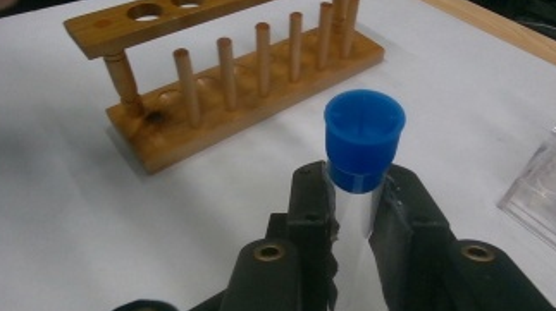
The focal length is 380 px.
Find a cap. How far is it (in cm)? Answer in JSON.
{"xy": [364, 114], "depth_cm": 6.5}
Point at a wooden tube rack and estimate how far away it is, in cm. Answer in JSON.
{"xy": [171, 121], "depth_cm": 27.3}
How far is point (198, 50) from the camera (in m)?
0.36
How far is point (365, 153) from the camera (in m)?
0.06
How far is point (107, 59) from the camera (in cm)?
23.0
